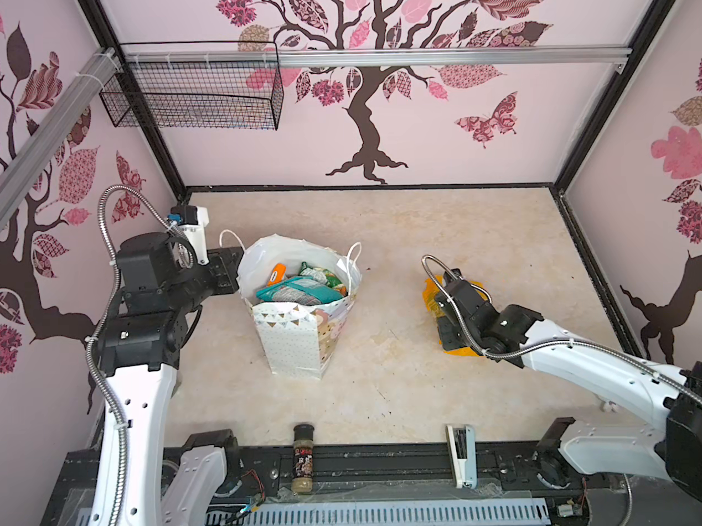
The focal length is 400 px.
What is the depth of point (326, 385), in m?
0.864
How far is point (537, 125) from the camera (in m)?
1.149
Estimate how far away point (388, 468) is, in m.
0.768
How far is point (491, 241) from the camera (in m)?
1.108
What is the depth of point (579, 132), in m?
1.142
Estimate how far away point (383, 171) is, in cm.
123.7
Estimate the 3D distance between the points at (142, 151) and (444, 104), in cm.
82.0
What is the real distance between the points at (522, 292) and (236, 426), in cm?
72.8
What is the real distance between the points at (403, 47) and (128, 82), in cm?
65.5
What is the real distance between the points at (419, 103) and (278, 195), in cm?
49.3
